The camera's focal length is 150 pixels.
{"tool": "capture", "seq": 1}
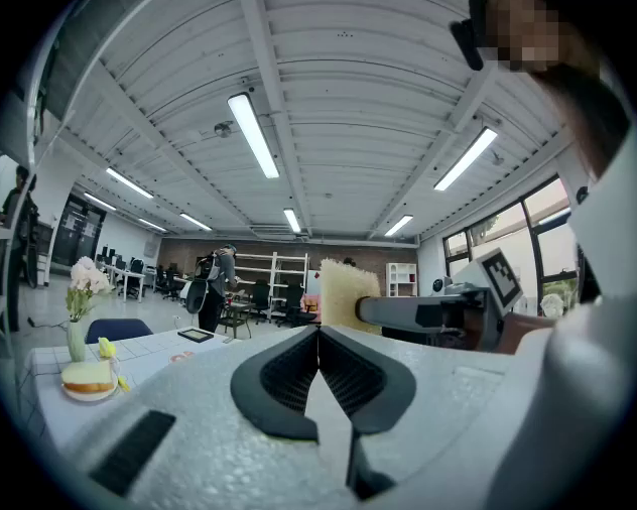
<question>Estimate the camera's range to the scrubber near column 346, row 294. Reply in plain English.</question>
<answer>The scrubber near column 346, row 294 has a depth from the camera of 0.15 m.</answer>
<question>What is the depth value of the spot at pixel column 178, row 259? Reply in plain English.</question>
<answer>From where the picture was taken, the spot at pixel column 178, row 259 is about 4.04 m away.</answer>
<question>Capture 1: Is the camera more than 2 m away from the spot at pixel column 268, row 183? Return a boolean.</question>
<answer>True</answer>
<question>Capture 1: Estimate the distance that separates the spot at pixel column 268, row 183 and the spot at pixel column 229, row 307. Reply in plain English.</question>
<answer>Going straight from the spot at pixel column 268, row 183 to the spot at pixel column 229, row 307 covers 2.31 m.</answer>
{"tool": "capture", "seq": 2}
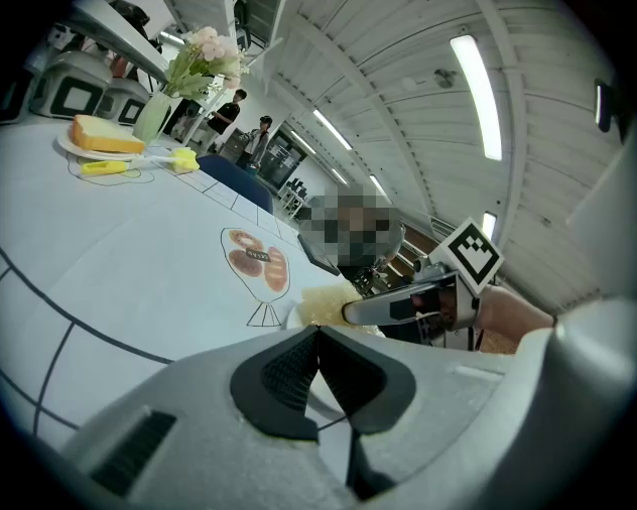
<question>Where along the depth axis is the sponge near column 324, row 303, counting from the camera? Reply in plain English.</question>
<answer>The sponge near column 324, row 303 is at a depth of 0.18 m.</answer>
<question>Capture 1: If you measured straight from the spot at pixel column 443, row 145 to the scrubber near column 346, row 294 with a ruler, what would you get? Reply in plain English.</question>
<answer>A string stretched from the spot at pixel column 443, row 145 to the scrubber near column 346, row 294 would measure 2.38 m.</answer>
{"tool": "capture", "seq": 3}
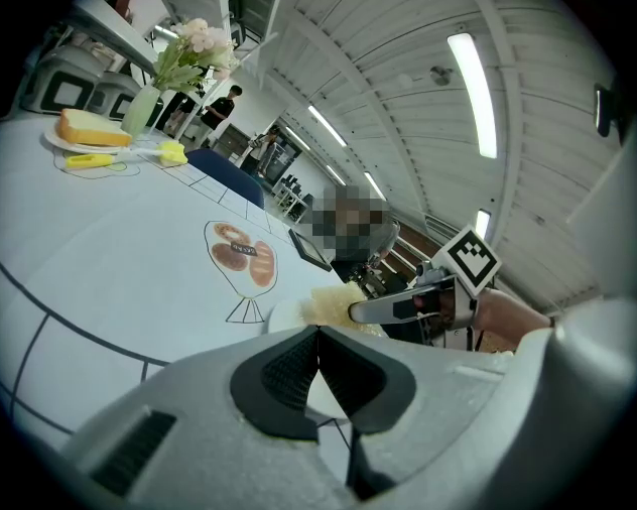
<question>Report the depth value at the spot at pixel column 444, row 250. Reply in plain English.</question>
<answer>From where the picture was taken, the spot at pixel column 444, row 250 is about 0.15 m away.</answer>
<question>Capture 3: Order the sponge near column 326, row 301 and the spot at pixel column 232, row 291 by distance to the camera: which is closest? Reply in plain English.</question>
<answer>In the depth comparison of the sponge near column 326, row 301 and the spot at pixel column 232, row 291, the closer one is the spot at pixel column 232, row 291.</answer>
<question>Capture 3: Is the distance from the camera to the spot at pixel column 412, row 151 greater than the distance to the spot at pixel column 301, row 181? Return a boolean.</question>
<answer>False</answer>
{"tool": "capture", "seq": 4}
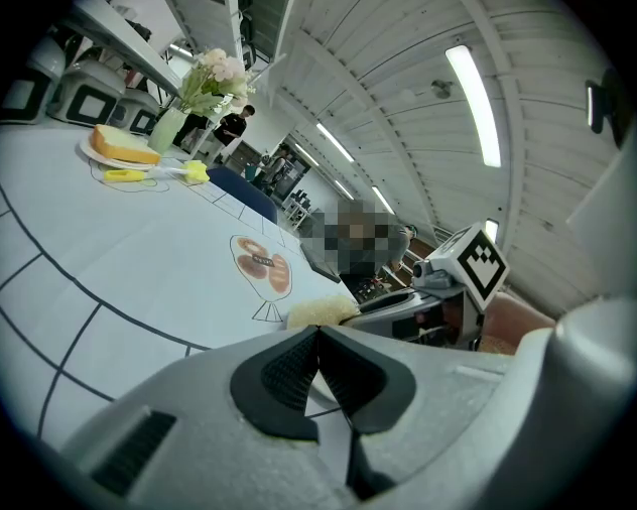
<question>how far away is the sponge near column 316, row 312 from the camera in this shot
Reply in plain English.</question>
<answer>The range from the camera to the sponge near column 316, row 312 is 0.16 m.</answer>
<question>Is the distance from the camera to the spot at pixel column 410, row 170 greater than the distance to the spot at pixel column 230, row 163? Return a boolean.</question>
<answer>False</answer>
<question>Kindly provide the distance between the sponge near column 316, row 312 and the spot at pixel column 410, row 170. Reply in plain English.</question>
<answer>Between the sponge near column 316, row 312 and the spot at pixel column 410, row 170, the distance is 3.39 m.</answer>
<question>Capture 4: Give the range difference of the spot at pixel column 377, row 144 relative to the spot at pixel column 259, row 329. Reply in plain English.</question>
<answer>Relative to the camera, the spot at pixel column 377, row 144 is deeper than the spot at pixel column 259, row 329 by 2.48 m.</answer>
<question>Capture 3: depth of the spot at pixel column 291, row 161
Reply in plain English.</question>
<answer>The spot at pixel column 291, row 161 is at a depth of 3.93 m.</answer>
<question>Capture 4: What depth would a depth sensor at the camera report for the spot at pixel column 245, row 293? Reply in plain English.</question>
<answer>The camera depth at the spot at pixel column 245, row 293 is 0.17 m.</answer>
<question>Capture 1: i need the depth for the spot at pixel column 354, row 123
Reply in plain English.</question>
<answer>The camera depth at the spot at pixel column 354, row 123 is 1.43 m.</answer>
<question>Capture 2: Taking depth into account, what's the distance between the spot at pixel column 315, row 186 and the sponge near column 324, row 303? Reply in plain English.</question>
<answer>The vector from the spot at pixel column 315, row 186 to the sponge near column 324, row 303 has a length of 4.62 m.</answer>
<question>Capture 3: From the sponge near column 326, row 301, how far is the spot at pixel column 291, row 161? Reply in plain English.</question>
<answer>The estimated distance from the spot at pixel column 291, row 161 to the sponge near column 326, row 301 is 4.71 m.</answer>
